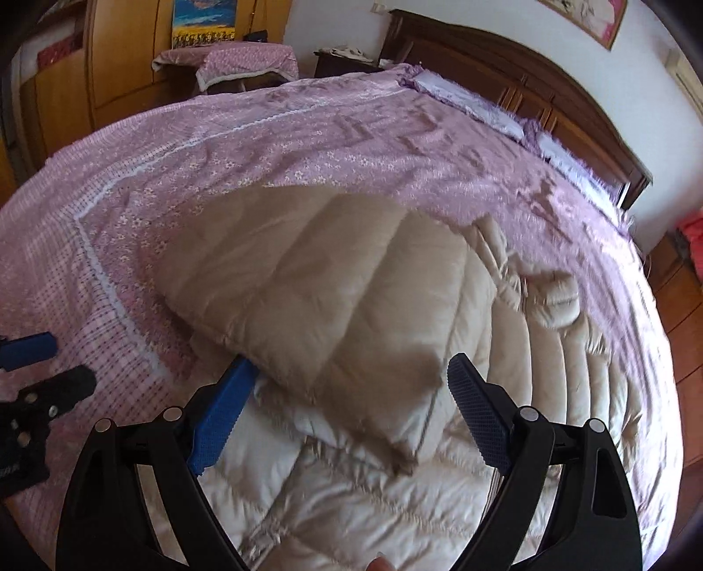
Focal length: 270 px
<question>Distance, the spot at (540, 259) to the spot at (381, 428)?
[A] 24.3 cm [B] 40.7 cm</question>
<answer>B</answer>
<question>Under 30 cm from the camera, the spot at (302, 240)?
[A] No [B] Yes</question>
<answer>B</answer>
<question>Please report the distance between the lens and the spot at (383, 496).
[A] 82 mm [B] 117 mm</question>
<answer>B</answer>
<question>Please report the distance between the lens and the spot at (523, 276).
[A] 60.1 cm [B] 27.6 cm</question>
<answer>B</answer>
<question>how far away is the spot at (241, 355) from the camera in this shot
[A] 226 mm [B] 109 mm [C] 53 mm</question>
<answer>B</answer>
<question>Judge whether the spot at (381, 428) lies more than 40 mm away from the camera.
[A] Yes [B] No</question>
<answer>A</answer>
